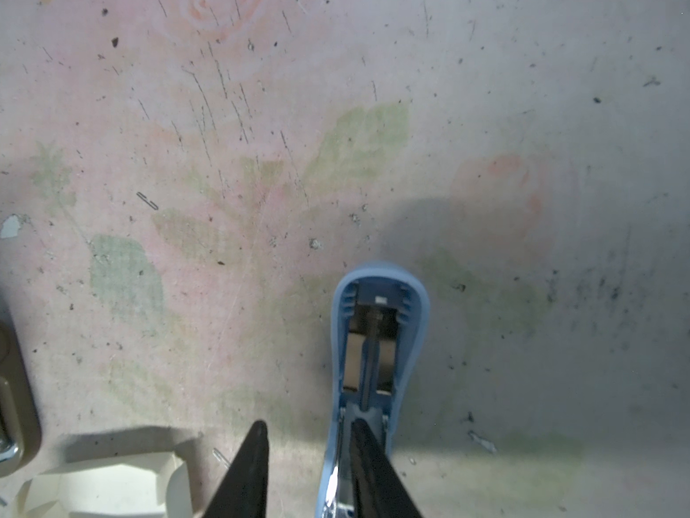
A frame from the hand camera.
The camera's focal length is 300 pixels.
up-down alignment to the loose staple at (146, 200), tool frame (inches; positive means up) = 2.0
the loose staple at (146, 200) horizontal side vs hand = left
